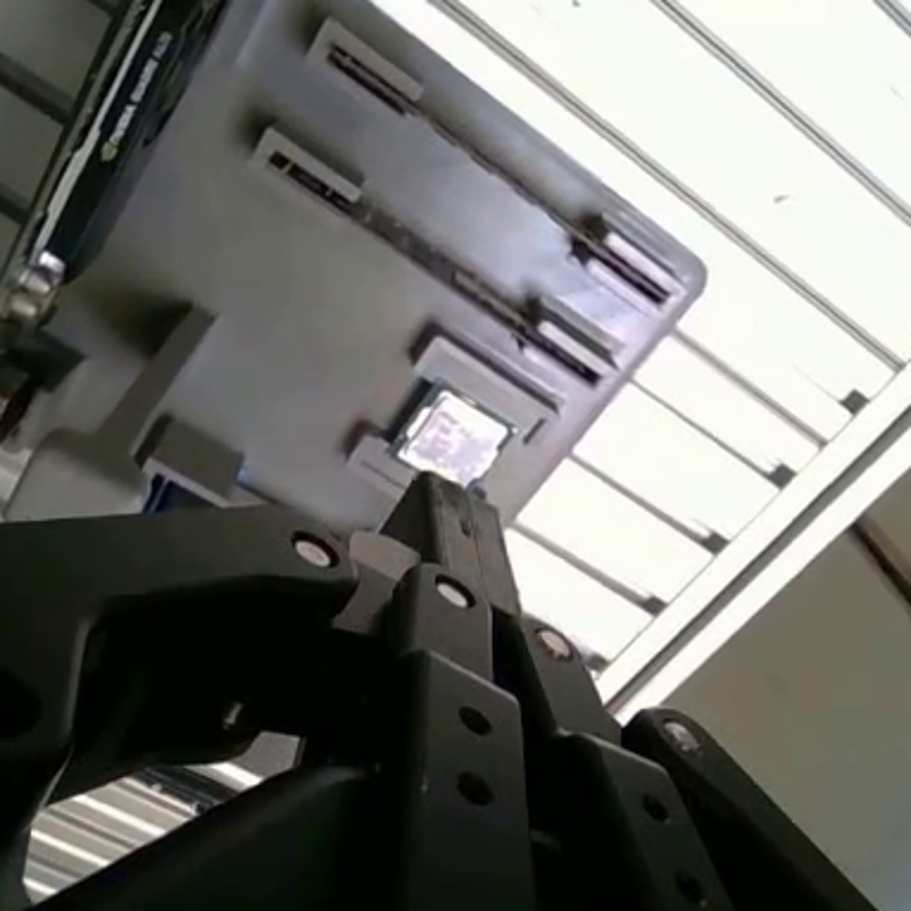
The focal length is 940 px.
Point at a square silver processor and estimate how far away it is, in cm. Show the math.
Pixel: (450, 438)
Opposite edges: (409, 418), (494, 460)
Span in the image = √((494 - 409)² + (460 - 418)²) = 95 px
Real span ≈ 3.7 cm
Depth = focal length × real span / span in the image = 940 × 3.7 / 95 = 36.6 cm
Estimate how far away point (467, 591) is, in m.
0.12
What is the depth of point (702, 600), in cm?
41.9
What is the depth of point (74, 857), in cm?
50.6
